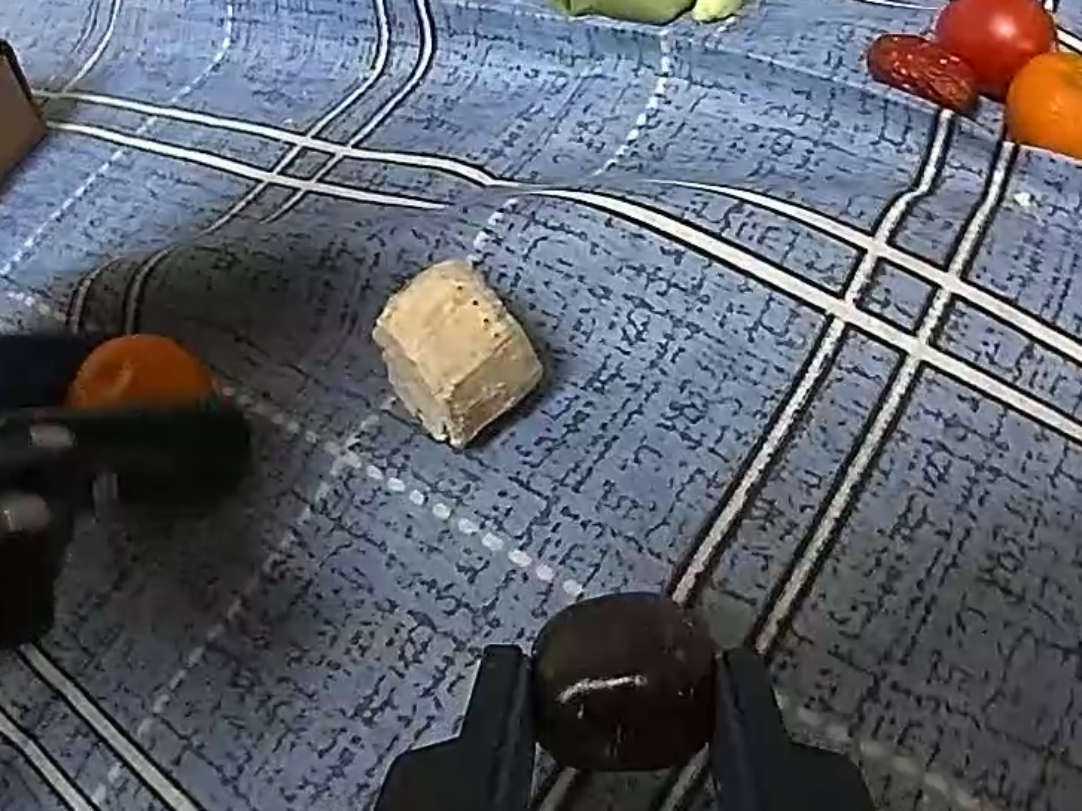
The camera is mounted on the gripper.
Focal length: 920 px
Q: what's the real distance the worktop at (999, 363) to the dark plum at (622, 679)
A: 9.8 centimetres
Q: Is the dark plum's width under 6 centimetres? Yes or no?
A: yes
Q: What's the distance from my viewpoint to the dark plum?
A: 11.0 centimetres
